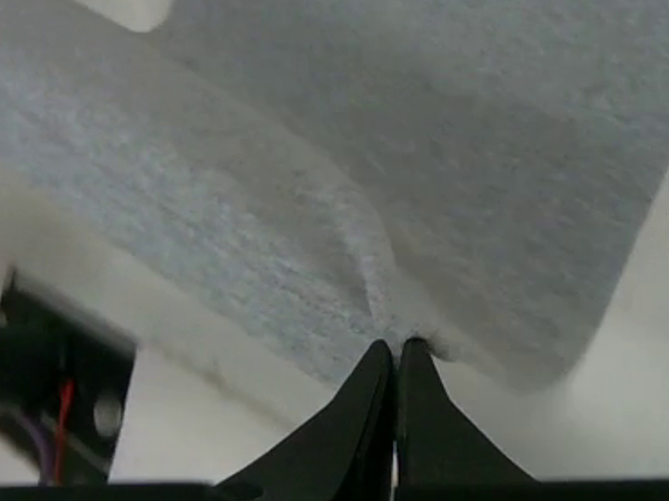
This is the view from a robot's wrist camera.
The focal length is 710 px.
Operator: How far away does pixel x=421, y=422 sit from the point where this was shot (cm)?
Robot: 10
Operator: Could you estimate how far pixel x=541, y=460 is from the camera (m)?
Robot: 0.29
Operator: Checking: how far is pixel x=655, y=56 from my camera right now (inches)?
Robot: 11
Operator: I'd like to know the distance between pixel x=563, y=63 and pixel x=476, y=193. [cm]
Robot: 7
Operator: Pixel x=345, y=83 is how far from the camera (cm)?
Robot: 38
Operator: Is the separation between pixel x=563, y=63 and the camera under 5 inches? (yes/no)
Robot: no
